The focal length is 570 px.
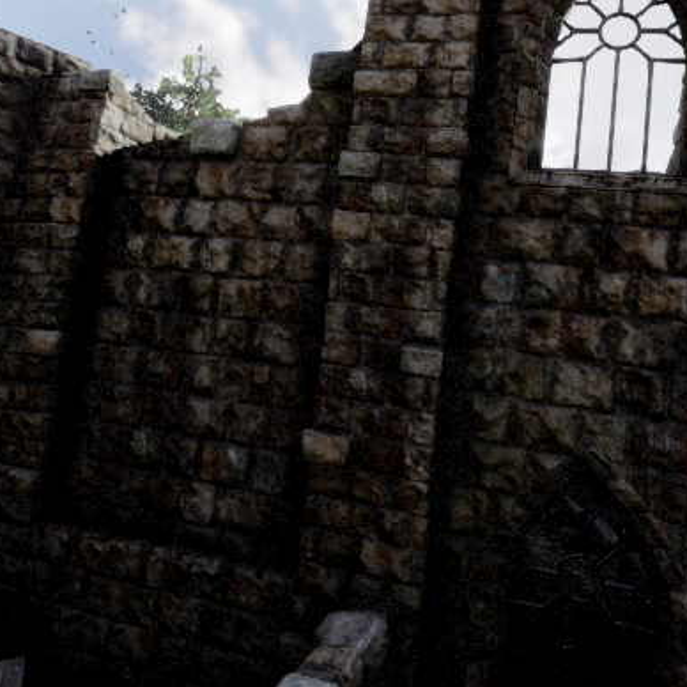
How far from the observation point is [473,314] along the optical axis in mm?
5896

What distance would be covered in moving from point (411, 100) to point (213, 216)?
9.22 ft

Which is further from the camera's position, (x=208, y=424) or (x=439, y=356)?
(x=208, y=424)

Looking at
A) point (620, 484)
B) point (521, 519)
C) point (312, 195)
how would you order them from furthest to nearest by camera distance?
1. point (312, 195)
2. point (521, 519)
3. point (620, 484)

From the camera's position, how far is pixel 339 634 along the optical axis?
5.04 metres

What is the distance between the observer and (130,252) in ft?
24.5

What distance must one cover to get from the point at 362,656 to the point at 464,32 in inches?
239

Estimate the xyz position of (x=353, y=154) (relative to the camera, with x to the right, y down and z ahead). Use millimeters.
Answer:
(122, -2085, 6068)

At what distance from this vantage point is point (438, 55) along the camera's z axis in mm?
5840

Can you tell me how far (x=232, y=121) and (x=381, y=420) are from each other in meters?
4.09

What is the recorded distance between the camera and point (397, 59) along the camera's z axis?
19.7 ft

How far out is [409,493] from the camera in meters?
5.75

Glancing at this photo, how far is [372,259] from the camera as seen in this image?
5957 mm

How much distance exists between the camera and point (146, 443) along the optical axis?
23.9ft

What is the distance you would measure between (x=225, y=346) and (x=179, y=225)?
5.42 ft

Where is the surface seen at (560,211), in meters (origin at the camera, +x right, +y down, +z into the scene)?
(2.30, -1.40, 5.64)

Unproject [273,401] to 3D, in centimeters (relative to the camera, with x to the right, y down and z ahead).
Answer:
(-75, 62, 669)

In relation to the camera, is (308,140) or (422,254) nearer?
(422,254)

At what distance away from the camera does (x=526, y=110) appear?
5.85 m

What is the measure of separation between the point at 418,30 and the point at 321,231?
2500 millimetres

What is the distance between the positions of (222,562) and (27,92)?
6.51m

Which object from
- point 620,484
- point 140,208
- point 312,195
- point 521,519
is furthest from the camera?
point 140,208

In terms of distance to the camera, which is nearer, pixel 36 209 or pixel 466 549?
pixel 466 549
